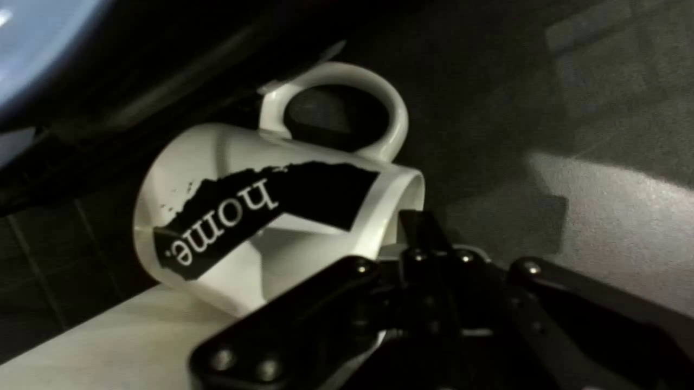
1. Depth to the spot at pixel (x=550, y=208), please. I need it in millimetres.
184 mm
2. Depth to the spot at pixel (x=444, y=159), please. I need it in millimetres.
198 mm
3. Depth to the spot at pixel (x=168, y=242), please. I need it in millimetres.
167 mm
